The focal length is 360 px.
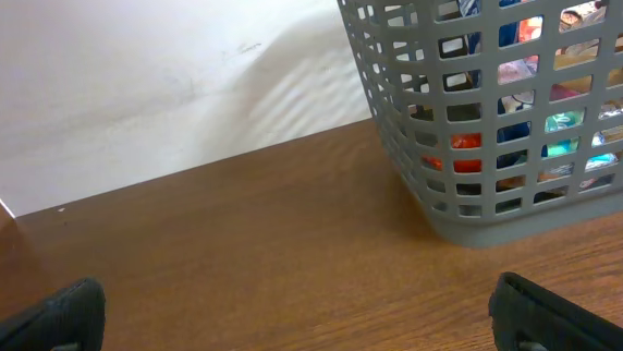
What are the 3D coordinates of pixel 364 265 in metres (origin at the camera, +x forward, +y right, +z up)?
(0.337, 0.050, -0.085)

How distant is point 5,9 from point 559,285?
729mm

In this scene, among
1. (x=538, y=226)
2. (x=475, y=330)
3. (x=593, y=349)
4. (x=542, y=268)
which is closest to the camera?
(x=593, y=349)

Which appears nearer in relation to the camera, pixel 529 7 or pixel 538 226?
pixel 529 7

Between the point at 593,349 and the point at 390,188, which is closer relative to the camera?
the point at 593,349

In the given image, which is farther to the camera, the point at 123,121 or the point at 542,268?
the point at 123,121

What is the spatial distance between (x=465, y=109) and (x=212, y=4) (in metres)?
0.420

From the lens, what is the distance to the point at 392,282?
312 mm

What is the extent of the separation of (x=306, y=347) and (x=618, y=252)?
25.9 centimetres

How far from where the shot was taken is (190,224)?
0.478 metres

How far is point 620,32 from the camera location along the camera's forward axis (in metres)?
0.202

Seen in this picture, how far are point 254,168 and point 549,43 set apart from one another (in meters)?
0.437

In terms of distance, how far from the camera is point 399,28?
0.729 ft

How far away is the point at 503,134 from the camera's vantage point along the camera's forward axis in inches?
9.93

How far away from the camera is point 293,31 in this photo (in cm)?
53.7

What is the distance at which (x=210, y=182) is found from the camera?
0.563m

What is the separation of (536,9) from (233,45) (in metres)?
0.438

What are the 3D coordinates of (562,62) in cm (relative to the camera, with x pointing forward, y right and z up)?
(21.8, 15.8, 7.1)

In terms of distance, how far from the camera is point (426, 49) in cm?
21.4

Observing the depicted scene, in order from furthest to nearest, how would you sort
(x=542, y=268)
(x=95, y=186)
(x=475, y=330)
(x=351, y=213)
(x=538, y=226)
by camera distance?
(x=95, y=186), (x=351, y=213), (x=538, y=226), (x=542, y=268), (x=475, y=330)

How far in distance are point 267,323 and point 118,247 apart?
27.7 cm

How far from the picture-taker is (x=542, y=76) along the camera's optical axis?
21.5 cm

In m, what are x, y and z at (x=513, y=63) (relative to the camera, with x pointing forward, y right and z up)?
(0.220, 0.128, 0.071)
